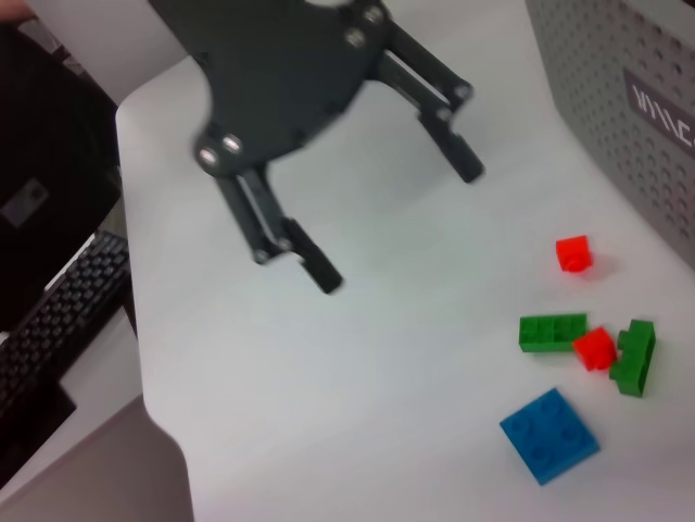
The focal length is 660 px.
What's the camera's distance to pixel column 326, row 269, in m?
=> 0.328 m.
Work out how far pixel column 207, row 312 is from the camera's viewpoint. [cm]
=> 44.3 cm.
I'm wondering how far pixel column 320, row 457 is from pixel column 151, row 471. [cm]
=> 37.1 cm.
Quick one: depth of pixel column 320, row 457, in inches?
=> 13.6 in.
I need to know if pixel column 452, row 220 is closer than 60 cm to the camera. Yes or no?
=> Yes.
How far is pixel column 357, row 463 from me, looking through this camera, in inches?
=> 13.1 in.
